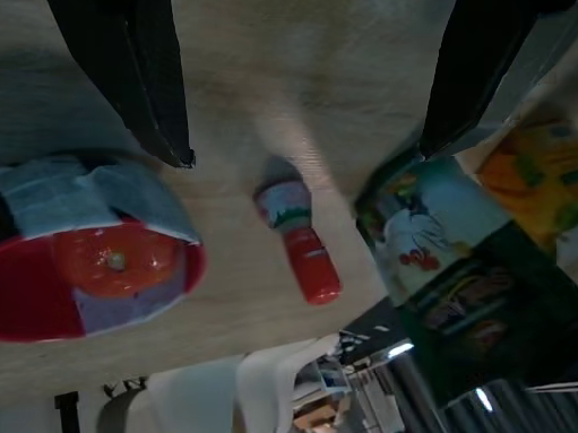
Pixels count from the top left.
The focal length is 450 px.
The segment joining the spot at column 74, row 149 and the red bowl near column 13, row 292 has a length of 0.088 m.
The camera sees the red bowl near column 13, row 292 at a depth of 0.245 m.
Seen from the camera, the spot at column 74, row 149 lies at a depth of 0.235 m.
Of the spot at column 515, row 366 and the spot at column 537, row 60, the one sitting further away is the spot at column 515, row 366.
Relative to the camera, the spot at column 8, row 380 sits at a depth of 0.467 m.
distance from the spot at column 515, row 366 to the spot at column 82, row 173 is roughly 0.308 m
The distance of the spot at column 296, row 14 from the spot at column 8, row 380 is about 0.478 m.
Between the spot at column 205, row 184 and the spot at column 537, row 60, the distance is 0.252 m.
